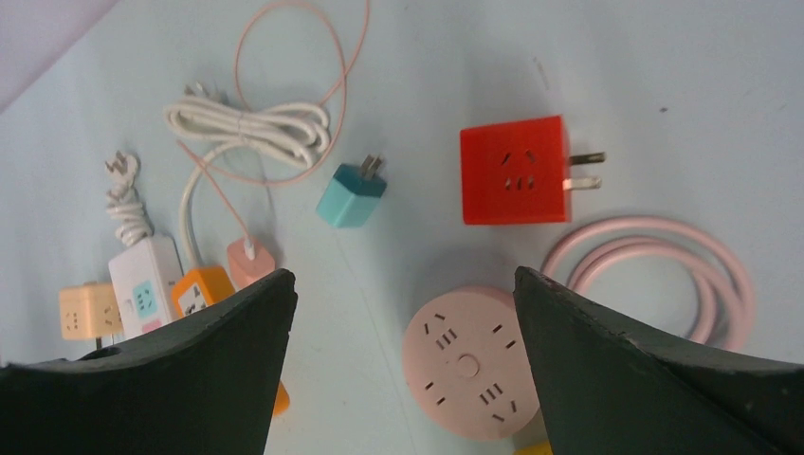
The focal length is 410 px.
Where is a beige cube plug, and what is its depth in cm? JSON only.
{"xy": [87, 302], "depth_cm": 42.5}
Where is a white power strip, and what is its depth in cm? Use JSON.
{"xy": [146, 267], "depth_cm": 41.8}
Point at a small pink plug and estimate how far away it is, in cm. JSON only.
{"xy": [246, 269], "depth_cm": 34.3}
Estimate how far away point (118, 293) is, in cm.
43.9
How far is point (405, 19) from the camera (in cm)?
32.5
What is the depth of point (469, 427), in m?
0.27
